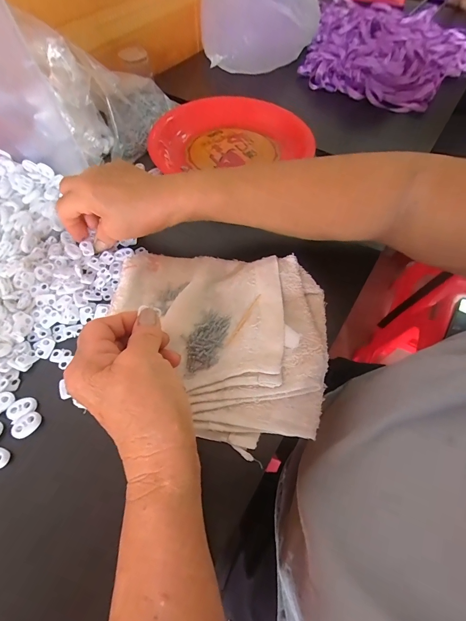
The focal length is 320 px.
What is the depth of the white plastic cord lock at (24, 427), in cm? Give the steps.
Endpoints: (11, 435), (40, 415)
Actual size ~ 2.9 cm
Apparent size = sqrt((40 - 11)**2 + (435 - 415)**2) = 35 px
Depth = focal length * actual size / apparent size = 320 * 2.9 / 35 = 26.5 cm
